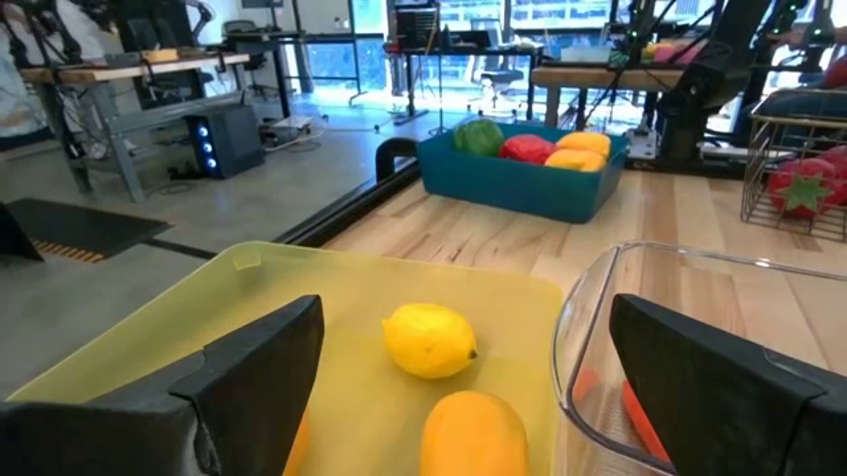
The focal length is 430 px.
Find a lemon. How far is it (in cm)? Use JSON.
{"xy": [430, 343], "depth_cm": 27.3}
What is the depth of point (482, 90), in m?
4.850
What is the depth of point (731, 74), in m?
0.563
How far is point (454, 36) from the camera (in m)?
4.349
